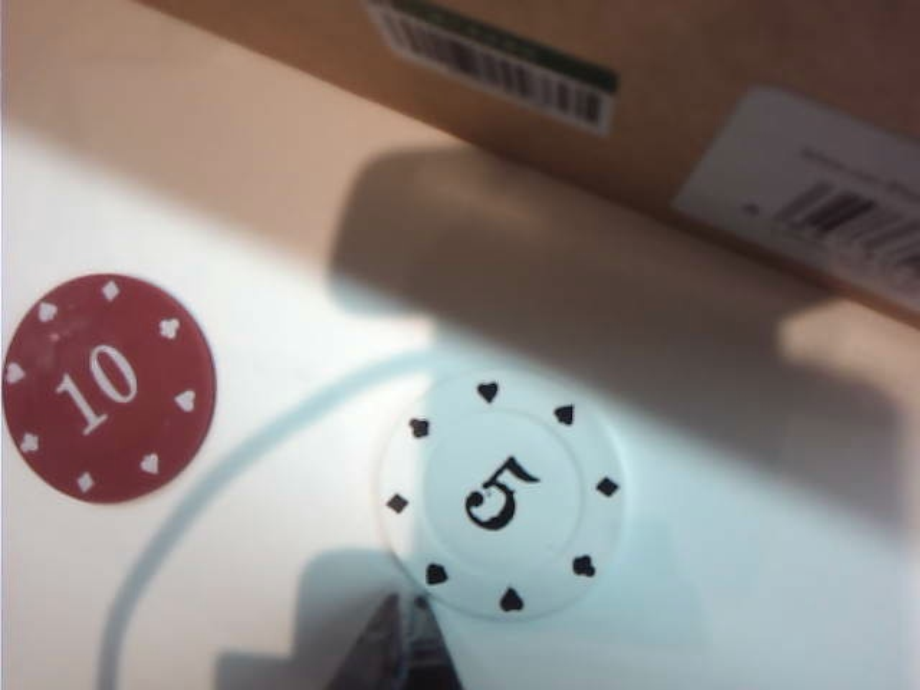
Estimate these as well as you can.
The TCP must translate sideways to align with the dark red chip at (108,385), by 0.05 m to the left.
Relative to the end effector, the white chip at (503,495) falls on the right.
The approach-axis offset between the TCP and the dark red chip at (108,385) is 0.03 m.
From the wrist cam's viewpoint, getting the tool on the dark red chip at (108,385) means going up.
